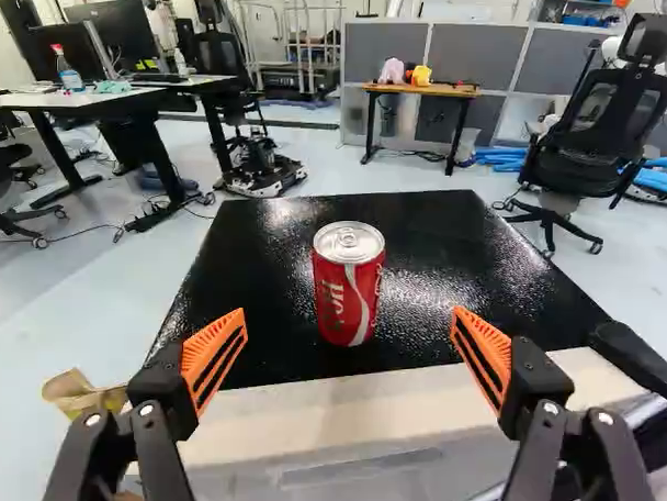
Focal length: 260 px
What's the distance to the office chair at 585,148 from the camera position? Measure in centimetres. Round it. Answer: Around 132cm.
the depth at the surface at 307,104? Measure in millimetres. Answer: About 5043mm from the camera.
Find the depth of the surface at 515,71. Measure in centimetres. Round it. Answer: Close to 241cm.
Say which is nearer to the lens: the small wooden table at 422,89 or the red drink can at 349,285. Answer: The red drink can is closest.
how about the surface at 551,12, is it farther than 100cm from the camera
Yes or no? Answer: yes
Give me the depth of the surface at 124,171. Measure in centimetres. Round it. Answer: Looks like 273cm.
